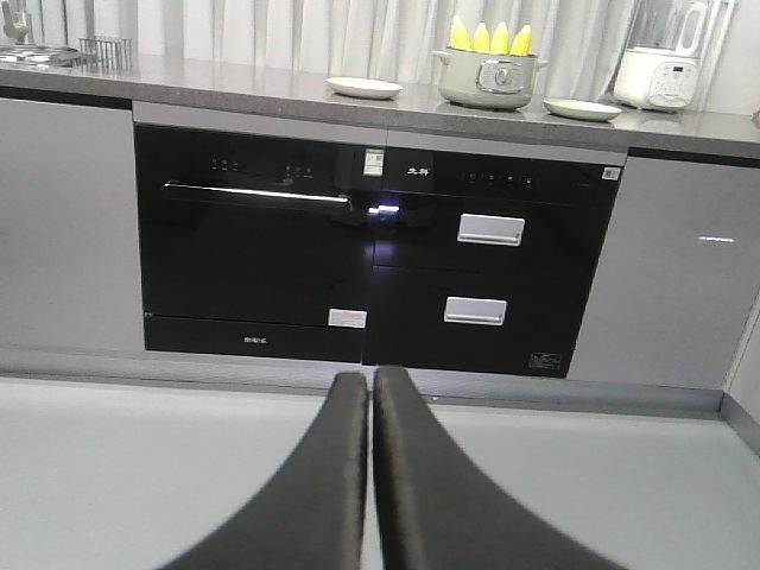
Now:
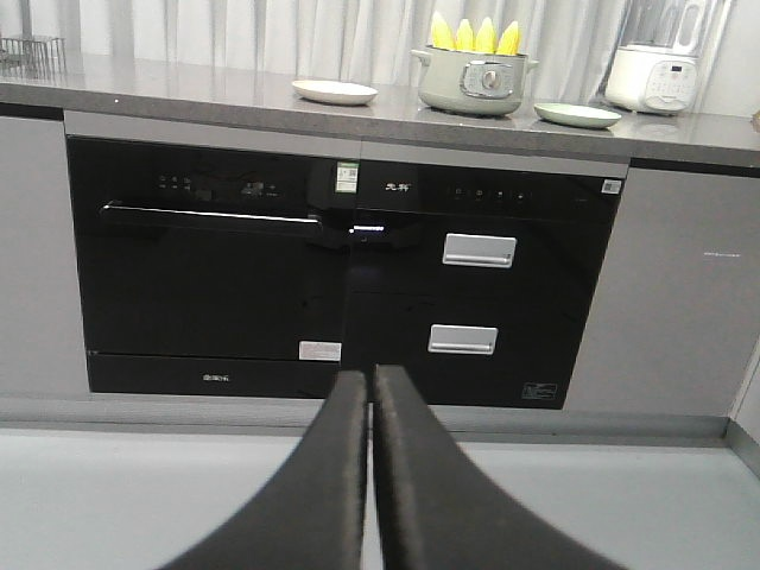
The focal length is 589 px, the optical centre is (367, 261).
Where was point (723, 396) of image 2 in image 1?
[717, 370]
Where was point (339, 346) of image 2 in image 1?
[364, 314]
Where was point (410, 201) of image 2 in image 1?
[428, 184]
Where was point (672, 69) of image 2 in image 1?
[674, 69]
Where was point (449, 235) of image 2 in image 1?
[464, 216]
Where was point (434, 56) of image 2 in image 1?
[453, 56]
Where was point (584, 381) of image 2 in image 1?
[587, 353]
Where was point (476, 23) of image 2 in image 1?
[492, 26]
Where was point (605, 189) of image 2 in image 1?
[605, 175]
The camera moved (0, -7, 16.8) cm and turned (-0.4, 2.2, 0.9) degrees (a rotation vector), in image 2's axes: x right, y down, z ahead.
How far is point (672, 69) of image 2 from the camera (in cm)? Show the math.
Match in image 1: (674, 69)
Lens distortion: small
Corrected for the turn = (674, 69) rotated by (0.4, -2.2, -0.9) degrees = (643, 64)
Shift in x = 643 - 672 = -29 px
Pixels from centre = 643 - 367 = 276 px
Depth = (focal length * move right - pixels from centre * move ahead) / shift = (589 * 0 - 276 * 16.8) / (-29) = (0 - 4636.8) / (-29) = -4636.8 / (-29) = 159.9 cm
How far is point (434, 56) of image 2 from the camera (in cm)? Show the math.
Match in image 1: (453, 56)
Lens distortion: small
Corrected for the turn = (453, 56) rotated by (0.4, -2.2, -0.9) degrees = (427, 51)
Shift in x = 427 - 434 = -7 px, too small to triangulate
Estimated depth ≈ 130.8 cm
